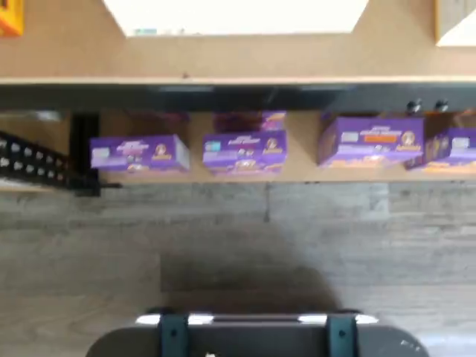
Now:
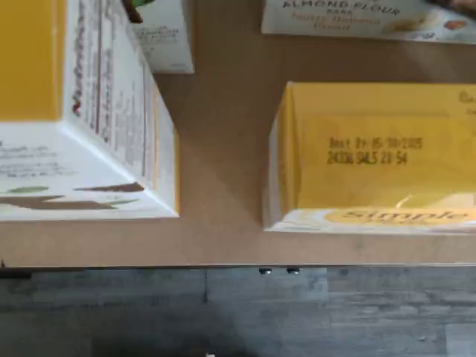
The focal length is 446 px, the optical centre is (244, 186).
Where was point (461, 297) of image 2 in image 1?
out of view
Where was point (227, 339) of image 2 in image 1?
[289, 256]
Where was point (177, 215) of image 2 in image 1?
[354, 26]
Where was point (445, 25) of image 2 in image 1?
out of view
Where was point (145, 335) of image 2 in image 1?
[210, 251]
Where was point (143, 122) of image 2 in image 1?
out of view
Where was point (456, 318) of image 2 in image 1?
out of view
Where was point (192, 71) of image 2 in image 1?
out of view
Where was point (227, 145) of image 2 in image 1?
out of view
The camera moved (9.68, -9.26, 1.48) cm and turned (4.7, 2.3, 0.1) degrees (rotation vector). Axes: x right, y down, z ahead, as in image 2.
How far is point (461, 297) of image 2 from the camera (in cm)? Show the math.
Match in image 1: out of view, so can't triangulate
Estimated depth ≈ 99.1 cm
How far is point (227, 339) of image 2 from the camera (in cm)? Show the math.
Match in image 1: (289, 256)
Lens distortion: small
Without the rotation = (289, 256) rotated by (-4.7, -2.3, -0.1) degrees = (272, 294)
Shift in x = 272 − 227 = 45 px
Pixels from centre = 272 − 244 = 28 px
Depth = (focal length × move right − pixels from centre × move ahead) / shift = (446 × 9.68 − 28 × 1.48) / 45 = (4317.28 − 41.44) / 45 = 4275.84 / 45 = 95.0 cm
